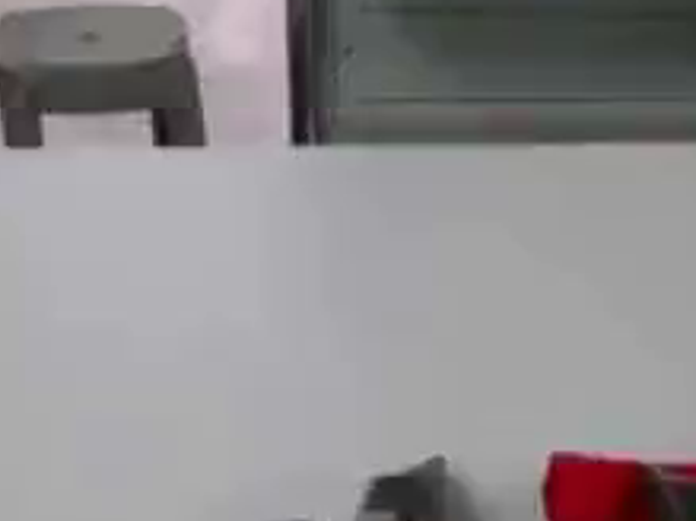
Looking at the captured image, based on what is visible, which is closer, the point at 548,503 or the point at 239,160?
the point at 548,503

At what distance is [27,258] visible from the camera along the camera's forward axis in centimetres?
32.1

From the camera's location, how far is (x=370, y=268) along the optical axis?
313 mm

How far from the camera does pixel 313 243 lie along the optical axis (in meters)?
0.33

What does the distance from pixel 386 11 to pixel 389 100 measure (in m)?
0.13

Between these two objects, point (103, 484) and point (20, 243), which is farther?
point (20, 243)

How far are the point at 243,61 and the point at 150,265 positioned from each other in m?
1.42

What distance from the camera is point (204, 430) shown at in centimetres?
25.1

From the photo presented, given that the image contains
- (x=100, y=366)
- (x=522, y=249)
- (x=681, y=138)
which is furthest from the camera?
(x=681, y=138)

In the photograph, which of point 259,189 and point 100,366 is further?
point 259,189

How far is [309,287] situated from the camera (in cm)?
30.4

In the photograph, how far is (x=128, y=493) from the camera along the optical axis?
0.23 meters

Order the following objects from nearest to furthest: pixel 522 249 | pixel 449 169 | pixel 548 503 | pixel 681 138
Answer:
pixel 548 503 → pixel 522 249 → pixel 449 169 → pixel 681 138

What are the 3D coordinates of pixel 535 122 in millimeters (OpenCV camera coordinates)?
(266, -195, 1456)

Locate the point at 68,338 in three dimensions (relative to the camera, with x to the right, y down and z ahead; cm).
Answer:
(-7.1, 2.0, 28.5)

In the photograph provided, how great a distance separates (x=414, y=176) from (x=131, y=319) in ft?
0.39

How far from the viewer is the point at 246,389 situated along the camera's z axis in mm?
264

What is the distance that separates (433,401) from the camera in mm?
258

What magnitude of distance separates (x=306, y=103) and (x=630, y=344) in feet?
2.52

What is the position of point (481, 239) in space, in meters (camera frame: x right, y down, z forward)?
(0.043, -0.007, 0.328)

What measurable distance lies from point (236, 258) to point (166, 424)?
7.7 centimetres

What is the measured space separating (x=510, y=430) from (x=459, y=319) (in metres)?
0.05

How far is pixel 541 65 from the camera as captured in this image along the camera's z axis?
4.735 ft
